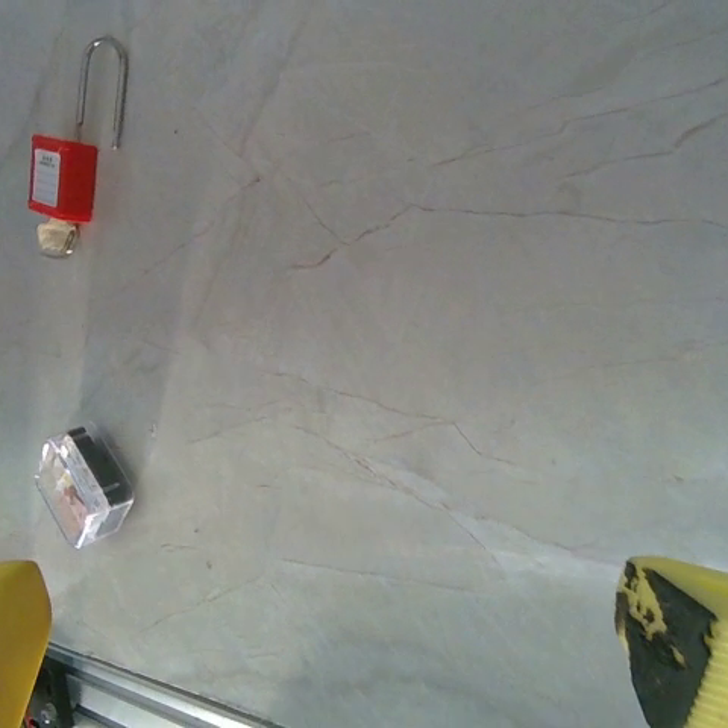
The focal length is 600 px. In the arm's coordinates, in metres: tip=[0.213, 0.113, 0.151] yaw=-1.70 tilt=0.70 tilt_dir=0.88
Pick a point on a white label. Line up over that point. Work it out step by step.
White label: at (46, 160)
Where the gripper would land: (565, 428)
Error right in the image: about -0.287 m
Error up in the image: about 0.130 m
Image right, in the arm's axes = (cos(yaw), sin(yaw)) = (cos(-1.70), sin(-1.70)) = (-0.129, -0.992)
Image up, in the arm's axes = (-sin(yaw), cos(yaw)) = (0.992, -0.129)
Move = error right * image right + error up * image up = -0.287 * (-0.129, -0.992) + 0.130 * (0.992, -0.129) = (0.166, 0.268) m
Goal = tip + move = (0.213, 0.113) + (0.166, 0.268) = (0.379, 0.381) m
Distance to move = sqrt(0.166^2 + 0.268^2) = 0.315 m
Lined up before moving (within 0.02 m)? 0.315 >= 0.02, so no
